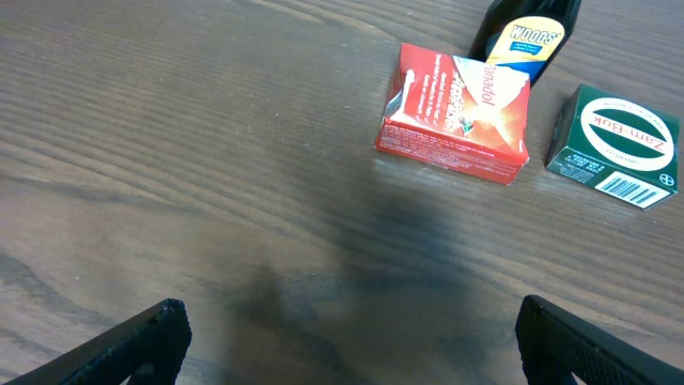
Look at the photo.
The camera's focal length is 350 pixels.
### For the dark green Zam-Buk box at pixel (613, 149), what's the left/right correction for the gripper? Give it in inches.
It's 6 in right.

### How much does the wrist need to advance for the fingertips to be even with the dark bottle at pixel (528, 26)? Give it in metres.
Something like 0.15 m.

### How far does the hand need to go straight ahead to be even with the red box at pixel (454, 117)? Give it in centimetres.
That'd be 13 cm.

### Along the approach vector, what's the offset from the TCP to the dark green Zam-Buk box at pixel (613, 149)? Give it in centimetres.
The dark green Zam-Buk box at pixel (613, 149): 13 cm.

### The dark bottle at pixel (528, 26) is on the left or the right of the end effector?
Easy: right.

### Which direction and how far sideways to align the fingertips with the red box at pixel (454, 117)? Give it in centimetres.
Probably 6 cm right.

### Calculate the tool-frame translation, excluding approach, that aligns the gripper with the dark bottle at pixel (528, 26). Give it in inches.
To center the dark bottle at pixel (528, 26) on the tool axis, the gripper moves 4 in right and 3 in up.

